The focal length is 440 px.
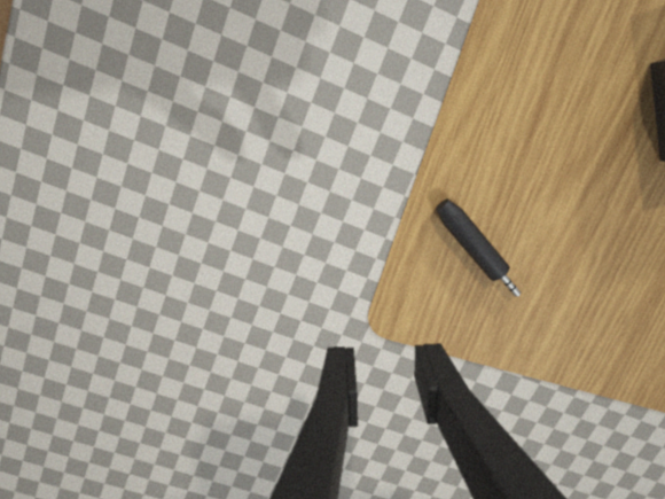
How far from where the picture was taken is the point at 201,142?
0.578 feet

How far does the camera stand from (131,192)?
0.182 m

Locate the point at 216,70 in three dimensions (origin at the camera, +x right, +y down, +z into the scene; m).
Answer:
(-0.044, -0.068, 0.168)

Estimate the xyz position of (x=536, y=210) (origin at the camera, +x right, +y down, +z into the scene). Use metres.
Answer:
(0.086, -0.017, 0.186)

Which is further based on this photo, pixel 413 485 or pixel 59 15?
pixel 413 485

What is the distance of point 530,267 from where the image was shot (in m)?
0.194

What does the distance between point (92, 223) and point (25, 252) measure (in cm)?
3.2

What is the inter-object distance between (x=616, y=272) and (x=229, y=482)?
0.691 ft

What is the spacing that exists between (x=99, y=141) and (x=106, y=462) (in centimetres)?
15.5

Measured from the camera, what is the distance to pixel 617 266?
0.194 meters

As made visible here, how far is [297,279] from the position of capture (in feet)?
0.638

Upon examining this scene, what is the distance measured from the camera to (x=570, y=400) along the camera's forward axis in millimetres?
216

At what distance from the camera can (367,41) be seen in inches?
6.53

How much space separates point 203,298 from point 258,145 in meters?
0.072

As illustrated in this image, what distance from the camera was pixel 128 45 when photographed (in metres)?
0.165
